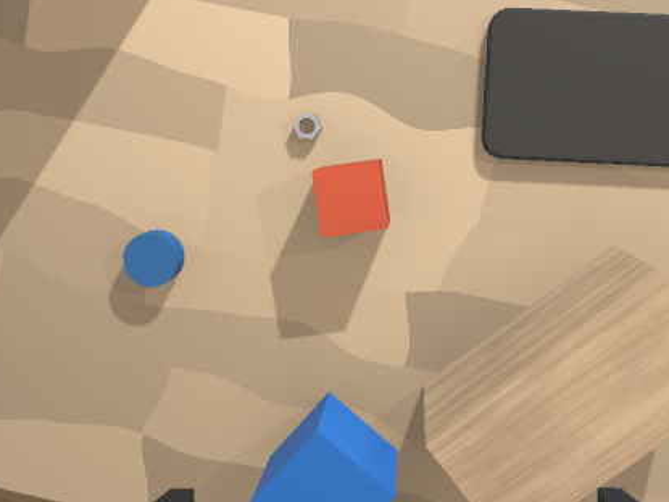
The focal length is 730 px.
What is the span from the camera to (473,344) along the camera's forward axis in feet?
1.283

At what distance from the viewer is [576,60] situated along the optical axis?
351 mm

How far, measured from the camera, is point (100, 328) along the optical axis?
16.22 inches

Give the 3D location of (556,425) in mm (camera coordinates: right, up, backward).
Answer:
(97, -76, -314)

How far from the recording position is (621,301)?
1.006ft

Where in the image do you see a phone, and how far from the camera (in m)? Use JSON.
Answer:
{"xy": [642, 89], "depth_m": 0.350}

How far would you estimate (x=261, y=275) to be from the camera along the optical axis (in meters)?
0.397

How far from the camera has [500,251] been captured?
1.248 ft

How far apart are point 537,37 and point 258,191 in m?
0.164

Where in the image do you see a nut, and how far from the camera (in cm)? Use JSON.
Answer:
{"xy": [299, 126], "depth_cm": 37.4}

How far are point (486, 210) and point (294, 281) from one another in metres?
0.110

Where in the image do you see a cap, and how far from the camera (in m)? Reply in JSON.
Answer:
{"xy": [153, 259], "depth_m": 0.388}

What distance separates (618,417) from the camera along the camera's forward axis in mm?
311

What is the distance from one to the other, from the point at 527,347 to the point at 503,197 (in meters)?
0.083

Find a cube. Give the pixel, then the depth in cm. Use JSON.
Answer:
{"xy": [328, 480], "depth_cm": 35.9}

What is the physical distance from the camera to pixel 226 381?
41.0 centimetres

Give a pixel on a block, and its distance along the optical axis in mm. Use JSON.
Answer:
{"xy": [573, 393], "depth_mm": 311}

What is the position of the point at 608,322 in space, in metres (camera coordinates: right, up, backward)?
(0.117, -0.030, -0.304)
